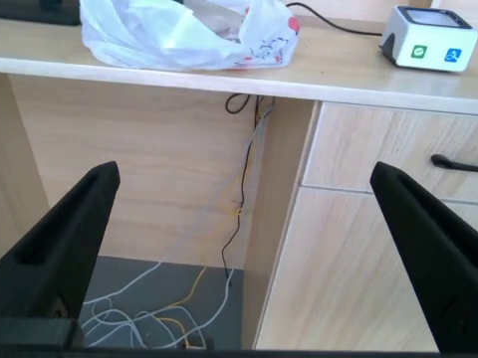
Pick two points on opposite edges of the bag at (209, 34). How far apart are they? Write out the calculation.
Real span ≈ 28.6 cm
Edges: (82, 34), (297, 34)
Apparent span = 297 - 82 = 215 px
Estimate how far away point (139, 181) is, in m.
1.07
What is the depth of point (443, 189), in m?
0.46
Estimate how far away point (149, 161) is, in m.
1.03
